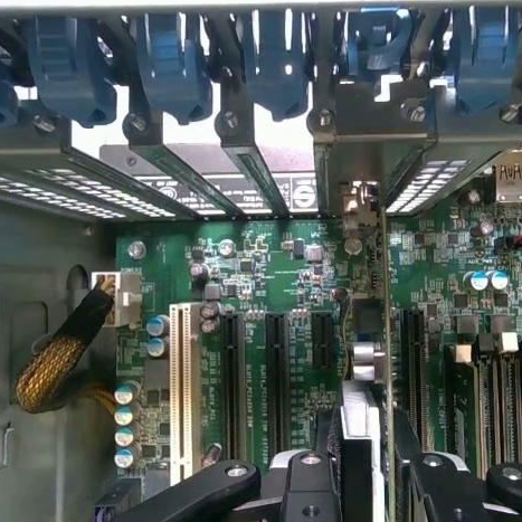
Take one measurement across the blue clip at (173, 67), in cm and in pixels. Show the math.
Actual size: about 1.2 cm
Edges: (141, 73), (205, 63)
Size in pixels = sqrt((205 - 141)^2 + (73 - 63)^2) = 65 px
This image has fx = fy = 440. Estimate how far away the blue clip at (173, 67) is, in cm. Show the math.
Depth = focal length * actual size / size in pixels = 440 * 1.2 / 65 = 8.1 cm
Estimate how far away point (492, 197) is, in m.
0.194
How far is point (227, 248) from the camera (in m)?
0.204
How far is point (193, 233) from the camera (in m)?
0.205
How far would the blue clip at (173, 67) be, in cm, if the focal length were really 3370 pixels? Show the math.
Depth = focal length * actual size / size in pixels = 3370 * 1.2 / 65 = 62.2 cm
